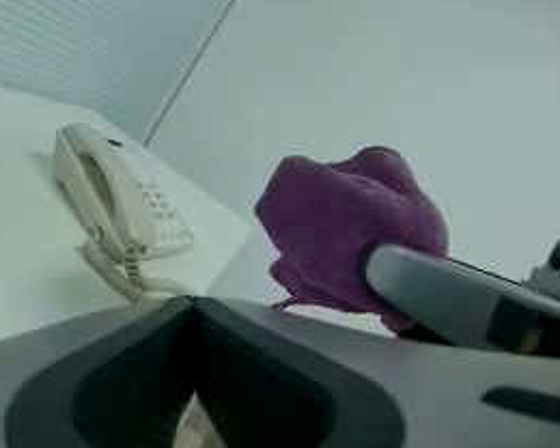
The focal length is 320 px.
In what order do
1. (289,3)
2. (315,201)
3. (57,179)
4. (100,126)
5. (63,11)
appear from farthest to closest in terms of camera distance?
(289,3), (100,126), (63,11), (57,179), (315,201)

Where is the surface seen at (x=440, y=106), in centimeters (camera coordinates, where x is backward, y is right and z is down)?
(-132.7, 70.8, -46.6)

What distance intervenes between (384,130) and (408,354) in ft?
4.57

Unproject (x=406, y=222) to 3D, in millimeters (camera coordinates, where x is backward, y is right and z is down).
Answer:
(-160, 60, 1)

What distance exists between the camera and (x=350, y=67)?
1.29m

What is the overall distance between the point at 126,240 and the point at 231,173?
107.2 cm

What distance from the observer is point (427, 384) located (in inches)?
2.59

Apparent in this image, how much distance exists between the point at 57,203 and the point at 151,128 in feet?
3.63

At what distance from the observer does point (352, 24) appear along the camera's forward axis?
1252 mm

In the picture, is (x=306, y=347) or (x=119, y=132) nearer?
(x=306, y=347)

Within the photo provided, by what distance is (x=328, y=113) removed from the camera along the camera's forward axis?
1.33m

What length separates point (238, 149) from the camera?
4.462ft

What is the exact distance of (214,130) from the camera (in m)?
1.34

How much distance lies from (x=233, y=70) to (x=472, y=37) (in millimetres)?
1101

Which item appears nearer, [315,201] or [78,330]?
[78,330]

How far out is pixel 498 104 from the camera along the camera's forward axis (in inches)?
52.16

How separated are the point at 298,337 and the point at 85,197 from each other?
1.181 ft

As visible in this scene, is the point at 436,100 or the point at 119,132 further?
the point at 436,100

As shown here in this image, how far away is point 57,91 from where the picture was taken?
0.70 m

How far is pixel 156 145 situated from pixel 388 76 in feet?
3.53

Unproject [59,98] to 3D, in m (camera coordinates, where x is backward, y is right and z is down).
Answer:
(-0.725, -0.616, -0.336)

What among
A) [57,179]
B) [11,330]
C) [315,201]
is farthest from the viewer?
[57,179]

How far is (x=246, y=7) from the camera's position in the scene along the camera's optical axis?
1.22m
